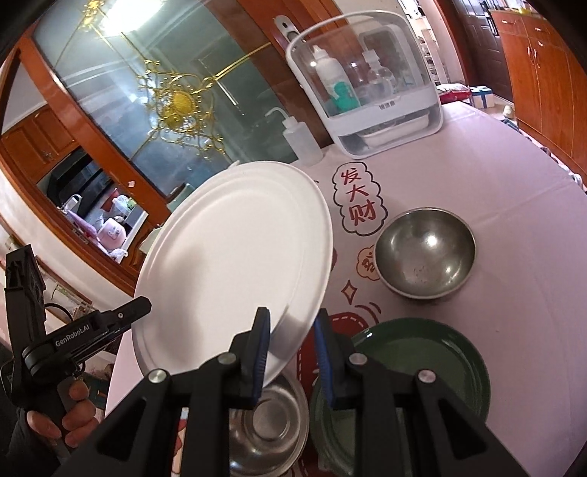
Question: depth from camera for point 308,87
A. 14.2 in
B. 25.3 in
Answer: A.

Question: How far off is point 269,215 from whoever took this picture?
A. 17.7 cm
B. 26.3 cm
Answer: A.

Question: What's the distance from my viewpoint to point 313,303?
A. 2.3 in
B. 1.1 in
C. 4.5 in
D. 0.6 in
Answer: C.

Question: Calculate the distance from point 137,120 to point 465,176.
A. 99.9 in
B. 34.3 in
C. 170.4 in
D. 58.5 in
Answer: B.

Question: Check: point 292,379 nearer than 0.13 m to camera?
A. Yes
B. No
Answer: B.

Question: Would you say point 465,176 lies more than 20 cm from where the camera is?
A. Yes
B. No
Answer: A.

